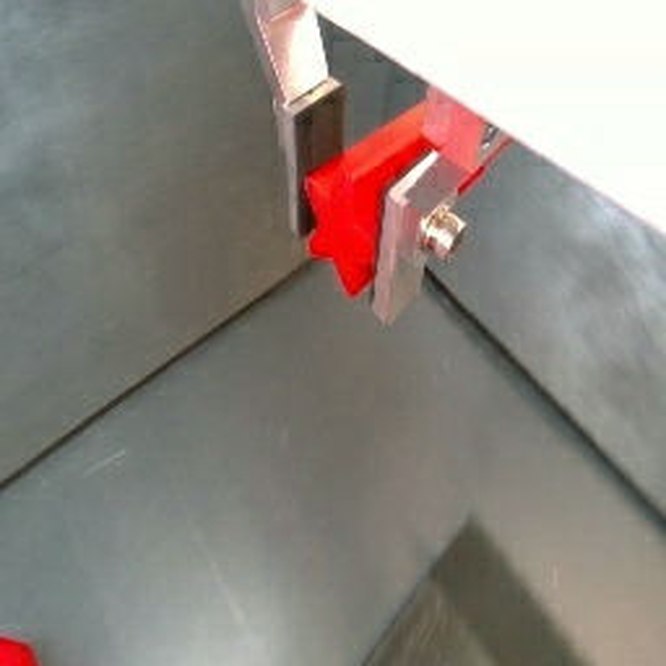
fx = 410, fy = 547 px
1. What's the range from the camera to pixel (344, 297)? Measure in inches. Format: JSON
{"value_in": 14.2}
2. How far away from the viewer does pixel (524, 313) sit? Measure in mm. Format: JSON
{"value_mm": 326}
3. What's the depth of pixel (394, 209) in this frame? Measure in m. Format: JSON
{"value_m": 0.108}
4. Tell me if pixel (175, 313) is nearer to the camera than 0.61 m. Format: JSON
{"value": true}
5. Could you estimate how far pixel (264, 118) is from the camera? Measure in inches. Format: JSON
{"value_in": 13.1}
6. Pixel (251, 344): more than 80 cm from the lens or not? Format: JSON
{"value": false}
